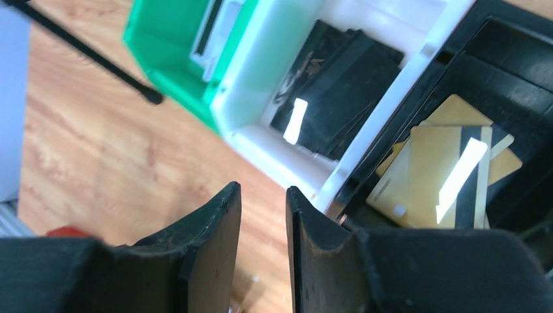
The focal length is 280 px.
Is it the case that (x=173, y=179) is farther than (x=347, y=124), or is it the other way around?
(x=173, y=179)

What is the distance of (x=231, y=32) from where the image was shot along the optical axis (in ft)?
0.69

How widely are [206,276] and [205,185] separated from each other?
0.27 metres

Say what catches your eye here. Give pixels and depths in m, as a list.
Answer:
- white bin (274, 72): 0.252 m
- black bin (502, 53): 0.198 m

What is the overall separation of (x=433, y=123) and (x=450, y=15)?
9.1cm

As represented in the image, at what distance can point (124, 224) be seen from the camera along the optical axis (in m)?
0.42

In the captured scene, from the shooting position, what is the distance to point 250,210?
0.32 m

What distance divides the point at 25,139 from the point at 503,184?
0.71 meters

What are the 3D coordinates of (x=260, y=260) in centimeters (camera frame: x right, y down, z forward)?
(-1.5, 12.1, 32.0)

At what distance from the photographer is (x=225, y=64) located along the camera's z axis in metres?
0.22

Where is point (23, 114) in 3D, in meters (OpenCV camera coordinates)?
(-0.482, -0.078, 0.533)

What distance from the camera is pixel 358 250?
0.118ft

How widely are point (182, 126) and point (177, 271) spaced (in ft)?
1.02

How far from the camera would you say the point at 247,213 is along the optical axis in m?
0.32

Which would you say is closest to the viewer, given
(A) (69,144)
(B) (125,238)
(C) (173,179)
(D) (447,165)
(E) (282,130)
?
(D) (447,165)

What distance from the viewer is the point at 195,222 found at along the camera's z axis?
9.3 cm

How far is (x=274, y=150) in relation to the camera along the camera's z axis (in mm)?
257

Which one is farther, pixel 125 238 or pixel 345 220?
pixel 125 238
